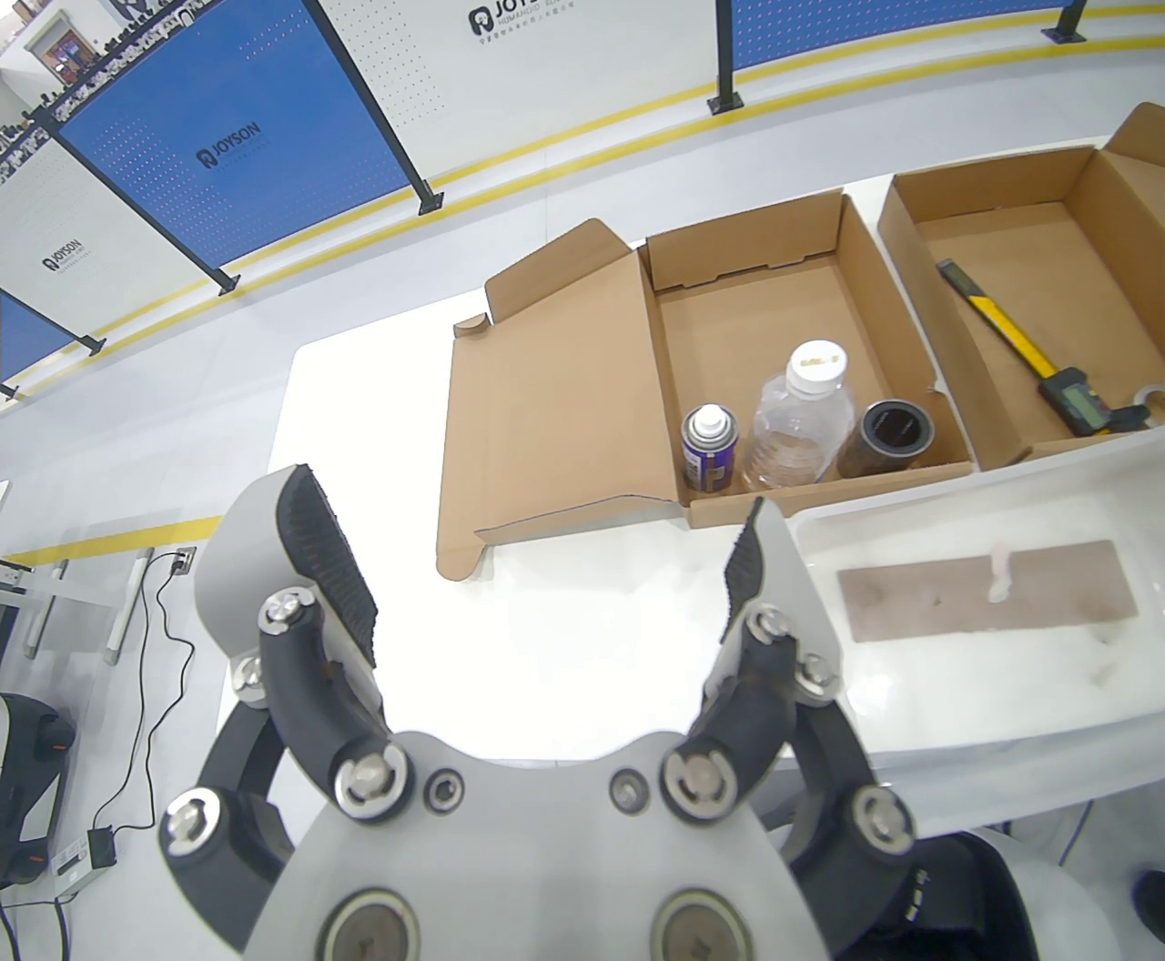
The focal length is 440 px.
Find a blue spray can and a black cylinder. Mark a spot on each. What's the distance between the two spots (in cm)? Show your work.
Blue spray can: at (710, 452), depth ~ 35.0 cm
Black cylinder: at (896, 437), depth ~ 33.6 cm
Gap in the image plane ~ 14.7 cm
Depth gap = 35.0 - 33.6 = 1.4 cm
Total distance = sqrt(gap in the image plane**2 + depth gap**2) = sqrt(14.7**2 + 1.4**2) = 14.8 cm
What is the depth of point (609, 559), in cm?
43.0
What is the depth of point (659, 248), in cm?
48.7
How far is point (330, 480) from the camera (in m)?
0.587
